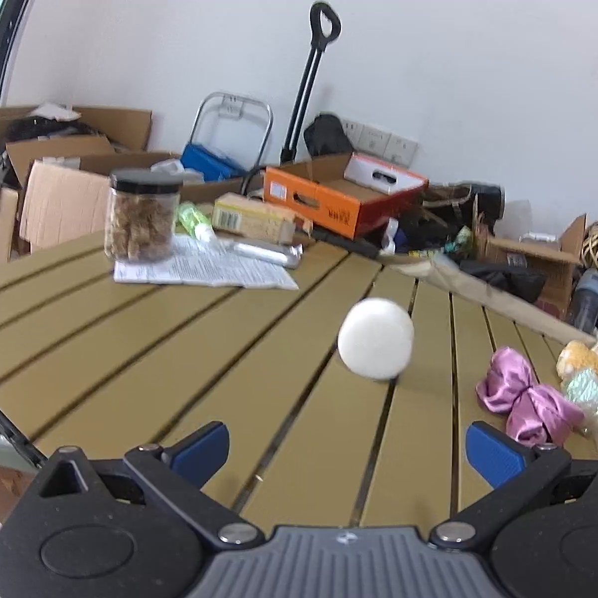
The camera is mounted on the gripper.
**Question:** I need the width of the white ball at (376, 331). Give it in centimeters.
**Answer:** 6.0 cm

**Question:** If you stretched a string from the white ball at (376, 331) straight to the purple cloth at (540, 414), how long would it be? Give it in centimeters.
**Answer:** 15.5 cm

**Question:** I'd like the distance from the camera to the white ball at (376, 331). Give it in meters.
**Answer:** 0.295 m

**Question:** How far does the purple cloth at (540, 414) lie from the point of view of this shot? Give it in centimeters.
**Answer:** 27.7 cm

